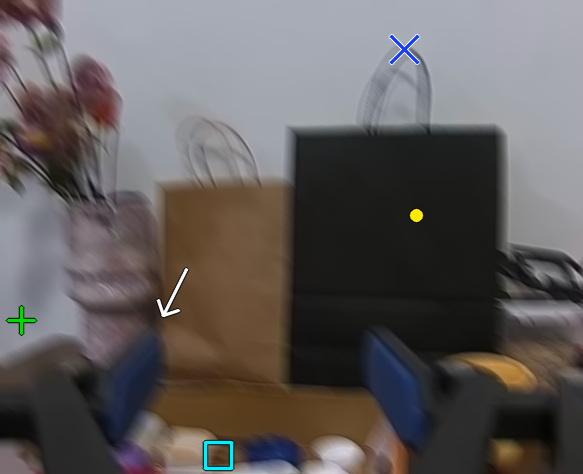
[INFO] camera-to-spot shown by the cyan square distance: 52.0 centimeters
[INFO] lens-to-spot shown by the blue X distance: 69.6 centimeters
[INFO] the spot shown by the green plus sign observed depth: 94.4 centimeters
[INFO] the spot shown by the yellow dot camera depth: 61.7 centimeters
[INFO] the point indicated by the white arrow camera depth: 79.5 centimeters
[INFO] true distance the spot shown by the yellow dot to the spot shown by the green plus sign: 75.2 centimeters
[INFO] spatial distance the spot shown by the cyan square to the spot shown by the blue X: 54.8 centimeters
